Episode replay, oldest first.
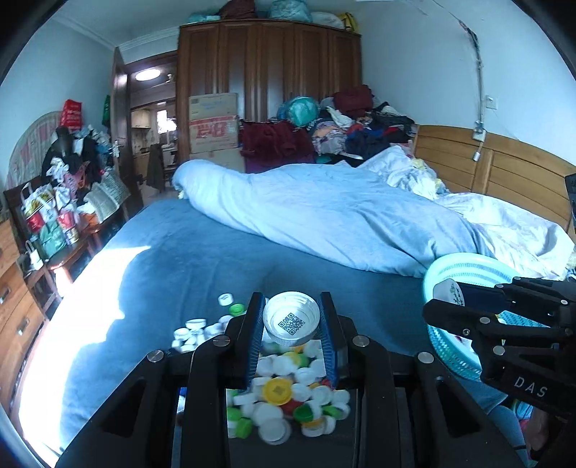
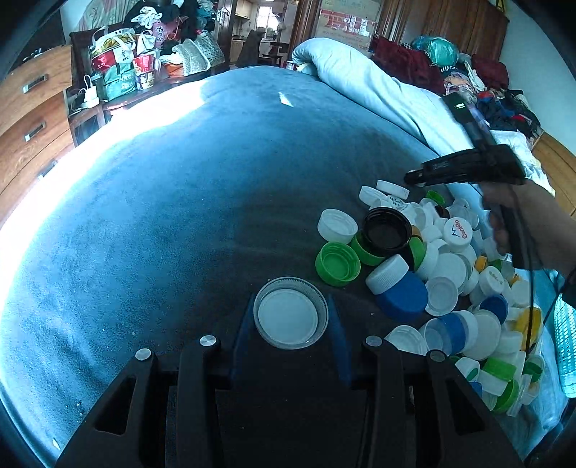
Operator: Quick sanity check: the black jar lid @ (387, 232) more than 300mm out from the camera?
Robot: No.
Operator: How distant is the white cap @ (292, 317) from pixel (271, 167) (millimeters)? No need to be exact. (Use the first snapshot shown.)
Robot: 1597mm
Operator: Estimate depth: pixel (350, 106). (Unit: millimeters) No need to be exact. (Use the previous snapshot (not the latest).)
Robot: About 1616mm.
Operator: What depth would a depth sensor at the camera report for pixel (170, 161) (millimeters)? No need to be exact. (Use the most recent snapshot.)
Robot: I'd say 197mm.
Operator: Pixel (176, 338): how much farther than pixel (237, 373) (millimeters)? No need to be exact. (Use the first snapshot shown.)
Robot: Pixel (176, 338) is 289mm farther back.
